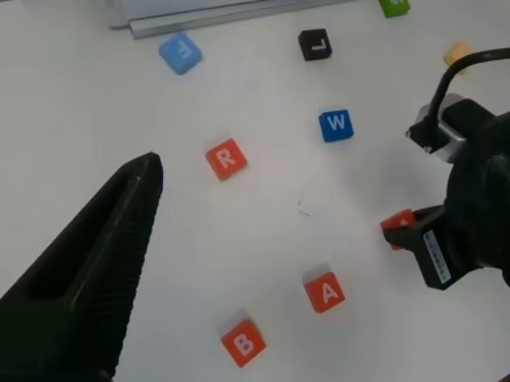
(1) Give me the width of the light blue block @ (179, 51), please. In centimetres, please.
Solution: That'd be about 3.4 cm.
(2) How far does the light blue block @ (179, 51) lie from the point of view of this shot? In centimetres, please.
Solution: Estimated at 41.2 cm.
